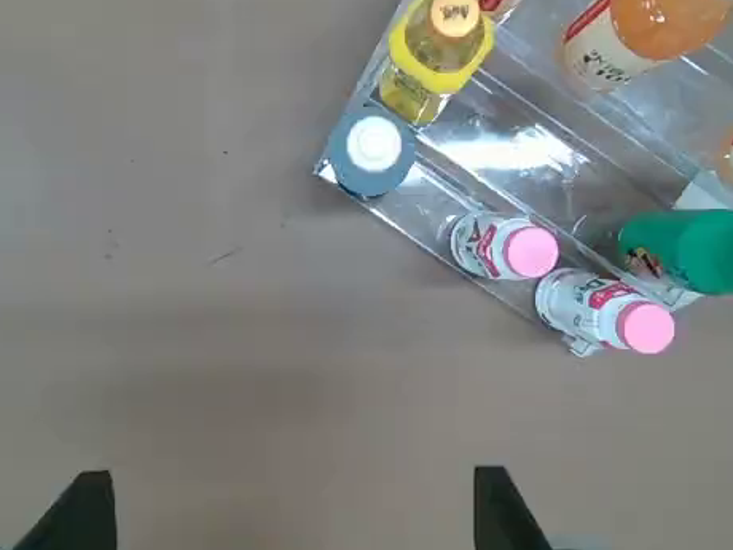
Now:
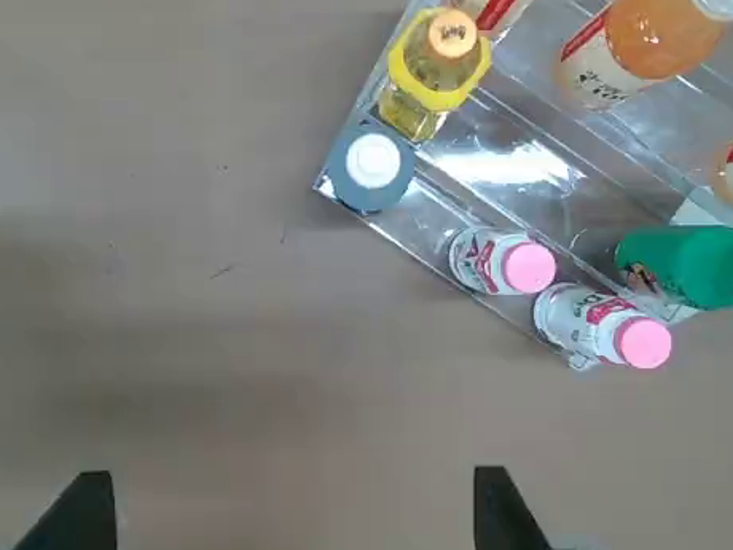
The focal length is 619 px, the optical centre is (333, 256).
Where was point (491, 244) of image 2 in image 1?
[493, 229]
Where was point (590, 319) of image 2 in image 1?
[592, 304]
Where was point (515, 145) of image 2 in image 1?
[518, 130]
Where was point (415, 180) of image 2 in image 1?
[416, 165]
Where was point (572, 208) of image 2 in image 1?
[575, 192]
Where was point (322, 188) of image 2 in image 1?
[323, 173]
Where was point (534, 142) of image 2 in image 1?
[537, 126]
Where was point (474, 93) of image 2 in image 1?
[476, 75]
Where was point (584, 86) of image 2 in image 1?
[587, 68]
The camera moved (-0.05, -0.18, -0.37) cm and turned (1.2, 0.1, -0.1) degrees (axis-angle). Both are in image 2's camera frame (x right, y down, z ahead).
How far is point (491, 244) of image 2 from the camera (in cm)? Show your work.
In image 1: (493, 229)
Lens distortion: small
With the camera's turn undone = (493, 229) rotated by (-1.2, -0.1, 0.1) degrees = (492, 242)
Disparity in y = 242 − 244 = -2 px, too small to triangulate
Depth by eye ≈ 52.9 cm
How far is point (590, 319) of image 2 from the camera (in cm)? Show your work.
In image 1: (592, 304)
Lens distortion: small
With the camera's turn undone = (592, 304) rotated by (-1.2, -0.1, 0.1) degrees = (591, 317)
Disparity in y = 317 − 319 = -2 px, too small to triangulate
Depth by eye ≈ 52.8 cm
